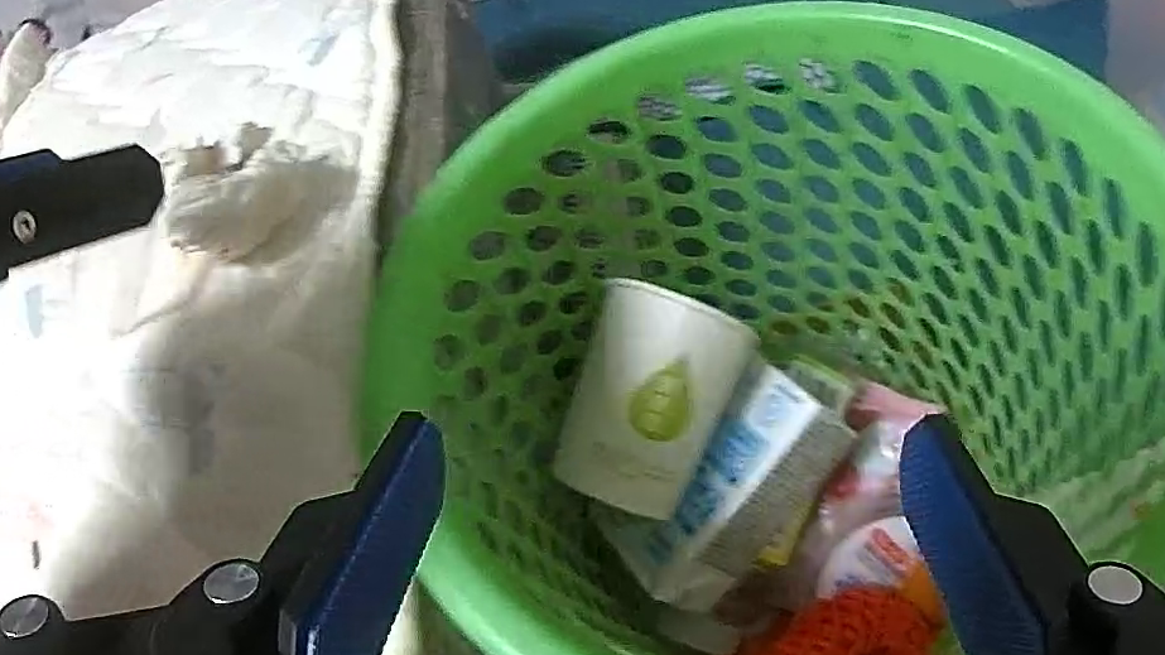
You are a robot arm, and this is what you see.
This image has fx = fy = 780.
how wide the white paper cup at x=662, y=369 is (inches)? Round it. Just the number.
2
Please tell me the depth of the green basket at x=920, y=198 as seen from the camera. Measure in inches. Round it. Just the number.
13
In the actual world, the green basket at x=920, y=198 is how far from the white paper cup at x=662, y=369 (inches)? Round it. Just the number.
6
